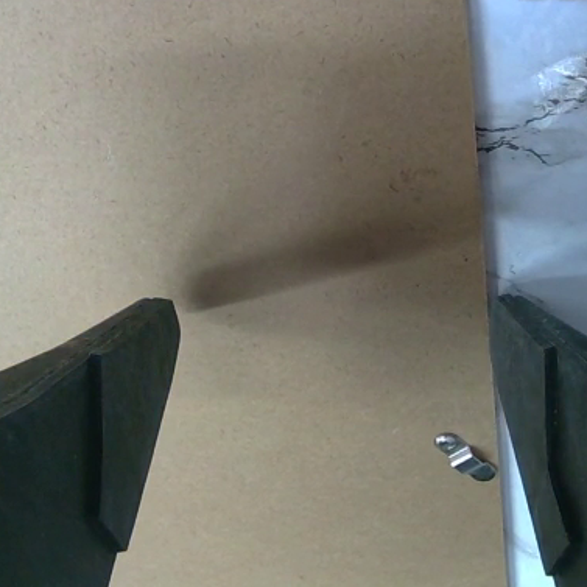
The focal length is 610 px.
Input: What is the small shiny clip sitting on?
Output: The clip is on a flat brown board.
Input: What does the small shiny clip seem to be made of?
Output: It seems to be made of metal.
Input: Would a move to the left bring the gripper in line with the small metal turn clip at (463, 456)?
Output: no
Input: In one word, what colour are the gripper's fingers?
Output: Black
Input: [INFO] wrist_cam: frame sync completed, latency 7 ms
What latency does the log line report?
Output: The log line reports a latency of 7 ms.
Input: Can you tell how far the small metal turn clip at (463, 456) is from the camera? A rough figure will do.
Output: 18 cm
